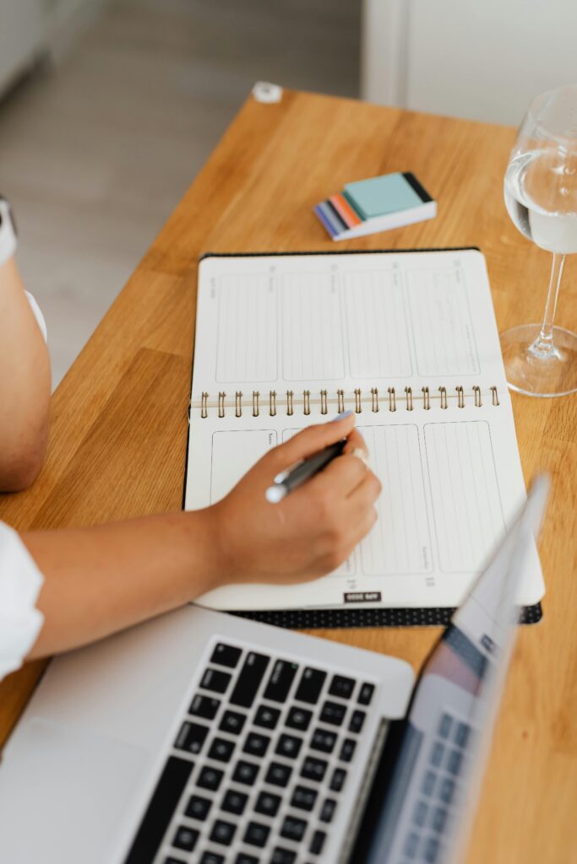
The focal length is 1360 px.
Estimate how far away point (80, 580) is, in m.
0.781
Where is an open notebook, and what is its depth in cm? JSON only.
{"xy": [400, 407], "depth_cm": 89.9}
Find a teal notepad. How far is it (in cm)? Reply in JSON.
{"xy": [382, 195], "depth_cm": 104.3}
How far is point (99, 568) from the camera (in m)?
0.787
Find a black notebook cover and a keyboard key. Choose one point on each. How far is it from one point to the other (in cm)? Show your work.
Black notebook cover: pixel (349, 614), depth ≈ 80.2 cm
Keyboard key: pixel (249, 679), depth ≈ 76.3 cm
Offset in the image plane ≈ 6.5 cm
Depth offset = 80.2 - 76.3 = 3.9 cm
Total distance = √(offset in the image plane² + depth offset²) = √(6.5² + 3.9²) = 7.6 cm
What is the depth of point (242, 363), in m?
0.934
